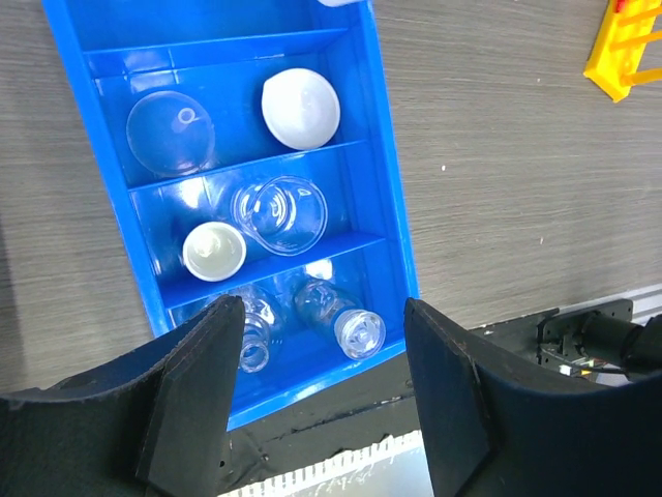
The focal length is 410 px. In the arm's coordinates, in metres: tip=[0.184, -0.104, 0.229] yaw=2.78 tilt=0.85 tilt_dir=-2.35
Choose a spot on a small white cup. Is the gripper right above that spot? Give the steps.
Small white cup: pixel (214, 247)
Where the gripper would land: (226, 248)
Error right in the picture ≈ -0.009 m
Error up in the picture ≈ 0.001 m
Picture right, in the arm's axes = (cos(yaw), sin(yaw)) = (cos(2.78), sin(2.78)) = (-0.935, 0.354)
Picture up, in the arm's axes = (-sin(yaw), cos(yaw)) = (-0.354, -0.935)
Move = error right * picture right + error up * picture up = -0.009 * (-0.935, 0.354) + 0.001 * (-0.354, -0.935) = (0.008, -0.004) m
Target = tip + move = (0.184, -0.104) + (0.008, -0.004) = (0.192, -0.108) m
Distance to move = sqrt(0.008^2 + (-0.004)^2) = 0.009 m
Lined up (within 0.02 m)? 0.009 < 0.02, so yes
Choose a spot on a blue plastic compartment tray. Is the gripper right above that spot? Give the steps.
Blue plastic compartment tray: pixel (212, 51)
Where the gripper would land: (226, 248)
Error right in the picture ≈ -0.007 m
Error up in the picture ≈ 0.142 m
Picture right, in the arm's axes = (cos(yaw), sin(yaw)) = (cos(2.78), sin(2.78)) = (-0.935, 0.354)
Picture up, in the arm's axes = (-sin(yaw), cos(yaw)) = (-0.354, -0.935)
Move = error right * picture right + error up * picture up = -0.007 * (-0.935, 0.354) + 0.142 * (-0.354, -0.935) = (-0.044, -0.135) m
Target = tip + move = (0.184, -0.104) + (-0.044, -0.135) = (0.140, -0.239) m
Distance to move = sqrt((-0.044)^2 + (-0.135)^2) = 0.142 m
Lined up (within 0.02 m)? 0.142 >= 0.02, so no
